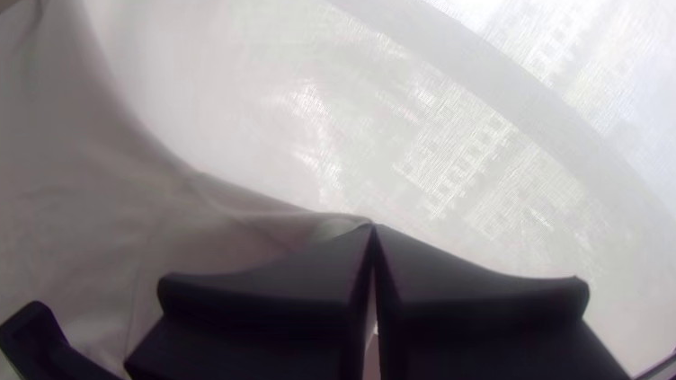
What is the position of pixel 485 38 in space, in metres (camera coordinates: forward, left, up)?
(0.281, -0.160, 0.165)

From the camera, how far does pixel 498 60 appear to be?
284 mm

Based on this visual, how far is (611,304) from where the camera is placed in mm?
280

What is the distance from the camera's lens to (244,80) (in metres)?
0.395

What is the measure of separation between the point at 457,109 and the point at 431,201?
0.114 metres

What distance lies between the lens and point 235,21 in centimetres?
38.3

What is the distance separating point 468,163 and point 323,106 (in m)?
0.189

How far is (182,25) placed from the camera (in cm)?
40.8

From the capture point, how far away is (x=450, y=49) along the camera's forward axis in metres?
0.301

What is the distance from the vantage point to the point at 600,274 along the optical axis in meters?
0.287

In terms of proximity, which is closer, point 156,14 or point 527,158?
point 527,158

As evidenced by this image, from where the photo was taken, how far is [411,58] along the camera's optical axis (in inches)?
12.65

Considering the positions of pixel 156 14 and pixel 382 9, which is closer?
pixel 382 9

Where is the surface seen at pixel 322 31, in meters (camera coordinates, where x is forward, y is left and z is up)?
(0.349, 0.024, 0.195)

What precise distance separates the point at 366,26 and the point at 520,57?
18.4 centimetres

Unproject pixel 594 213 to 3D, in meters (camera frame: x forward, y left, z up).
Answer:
(0.278, -0.305, -0.040)

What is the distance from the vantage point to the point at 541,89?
0.272 m

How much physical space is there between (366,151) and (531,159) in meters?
0.198

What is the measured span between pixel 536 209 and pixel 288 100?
33.9 cm

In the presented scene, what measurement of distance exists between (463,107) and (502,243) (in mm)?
174
